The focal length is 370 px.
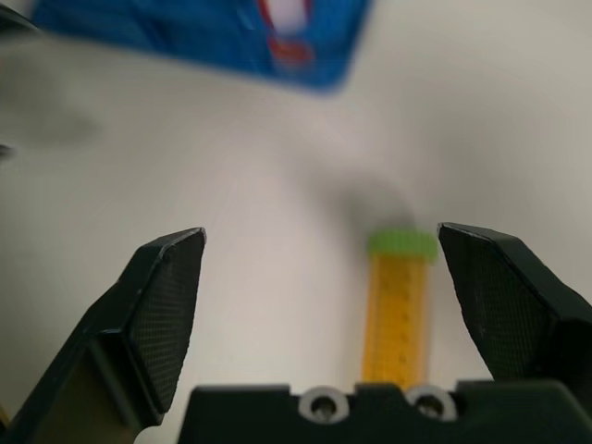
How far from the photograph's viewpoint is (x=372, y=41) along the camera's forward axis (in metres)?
0.23

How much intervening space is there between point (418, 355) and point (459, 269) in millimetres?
95

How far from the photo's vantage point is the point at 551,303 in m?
0.06

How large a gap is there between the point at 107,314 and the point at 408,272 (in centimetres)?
14.8

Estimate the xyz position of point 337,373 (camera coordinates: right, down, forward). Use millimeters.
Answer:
(23, 76, 181)

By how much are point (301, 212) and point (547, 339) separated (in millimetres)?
154

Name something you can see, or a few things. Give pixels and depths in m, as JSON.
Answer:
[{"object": "yellow tube", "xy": [400, 301], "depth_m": 0.178}]

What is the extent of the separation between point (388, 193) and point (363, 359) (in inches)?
3.48

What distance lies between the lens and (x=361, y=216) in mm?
203

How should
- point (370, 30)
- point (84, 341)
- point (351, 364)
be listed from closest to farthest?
point (84, 341) < point (351, 364) < point (370, 30)

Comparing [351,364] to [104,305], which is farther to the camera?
[351,364]

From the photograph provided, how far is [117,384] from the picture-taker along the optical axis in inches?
2.47

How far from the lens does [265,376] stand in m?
0.19

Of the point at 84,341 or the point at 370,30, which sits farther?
the point at 370,30

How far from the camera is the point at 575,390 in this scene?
0.198ft

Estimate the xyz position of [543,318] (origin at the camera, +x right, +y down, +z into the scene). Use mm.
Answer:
(43, 17, 62)

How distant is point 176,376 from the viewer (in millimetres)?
77

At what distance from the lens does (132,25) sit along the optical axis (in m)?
0.23
